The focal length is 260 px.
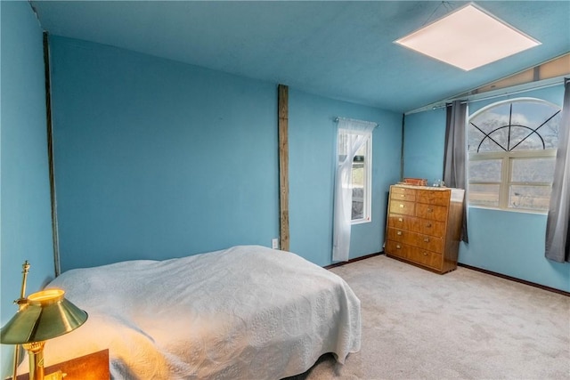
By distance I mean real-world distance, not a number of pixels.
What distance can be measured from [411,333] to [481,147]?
9.26 feet

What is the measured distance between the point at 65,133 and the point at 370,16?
2.50m

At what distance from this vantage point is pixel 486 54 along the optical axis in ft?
8.18

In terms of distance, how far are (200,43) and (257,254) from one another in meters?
1.86

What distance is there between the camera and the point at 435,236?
347 cm

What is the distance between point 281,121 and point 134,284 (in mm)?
2170

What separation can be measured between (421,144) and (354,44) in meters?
2.52

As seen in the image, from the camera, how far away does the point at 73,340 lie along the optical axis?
3.52 feet

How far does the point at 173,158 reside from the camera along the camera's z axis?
7.84 ft

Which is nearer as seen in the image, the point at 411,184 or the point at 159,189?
the point at 159,189

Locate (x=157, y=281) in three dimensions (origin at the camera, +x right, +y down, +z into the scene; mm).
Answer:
(-903, 648, 1819)

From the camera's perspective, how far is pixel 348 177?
3635mm

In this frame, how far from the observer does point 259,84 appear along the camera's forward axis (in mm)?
2871

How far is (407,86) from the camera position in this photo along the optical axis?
3.32 m

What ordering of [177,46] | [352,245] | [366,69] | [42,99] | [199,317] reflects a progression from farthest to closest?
[352,245] → [366,69] → [177,46] → [42,99] → [199,317]

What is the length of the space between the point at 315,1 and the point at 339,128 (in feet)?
6.37

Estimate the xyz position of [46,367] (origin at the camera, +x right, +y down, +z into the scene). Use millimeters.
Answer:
(-876, 651, 946)

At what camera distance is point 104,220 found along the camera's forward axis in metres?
2.12

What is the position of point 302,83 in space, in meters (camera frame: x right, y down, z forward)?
(0.20, -1.25, 3.00)

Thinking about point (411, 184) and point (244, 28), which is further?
point (411, 184)

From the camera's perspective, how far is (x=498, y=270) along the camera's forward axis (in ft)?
11.1

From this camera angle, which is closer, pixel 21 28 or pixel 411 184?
pixel 21 28

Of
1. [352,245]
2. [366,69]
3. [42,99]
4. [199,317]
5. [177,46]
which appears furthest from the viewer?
[352,245]
